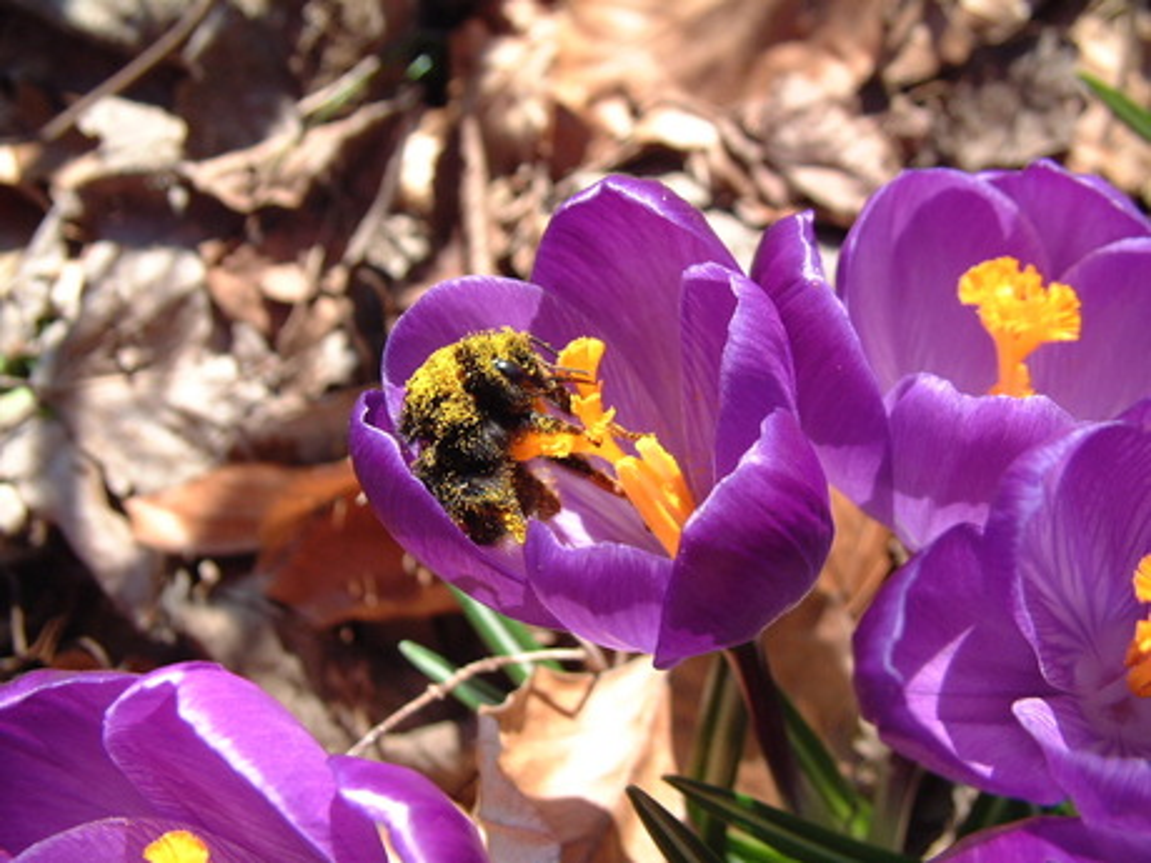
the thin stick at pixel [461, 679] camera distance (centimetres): 24
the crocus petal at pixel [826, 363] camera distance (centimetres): 19
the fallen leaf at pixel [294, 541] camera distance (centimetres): 28
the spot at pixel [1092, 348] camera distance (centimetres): 22
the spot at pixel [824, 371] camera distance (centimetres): 19
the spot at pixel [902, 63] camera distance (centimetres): 36
